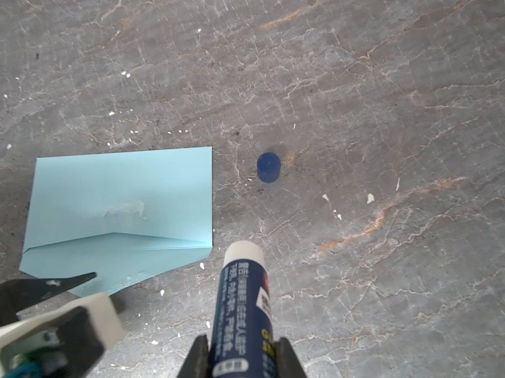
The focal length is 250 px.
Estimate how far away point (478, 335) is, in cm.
23.6
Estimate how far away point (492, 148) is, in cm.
26.5
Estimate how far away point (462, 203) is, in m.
0.258
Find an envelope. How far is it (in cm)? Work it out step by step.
Pixel: (118, 218)
Edge pixels: (26, 229), (211, 217)
Span in the image = √((211 − 26)² + (229 − 217)²) = 185 px
True span ≈ 22.1 cm
Distance from the camera = focal length × true span / span in the image = 250 × 22.1 / 185 = 29.9 cm
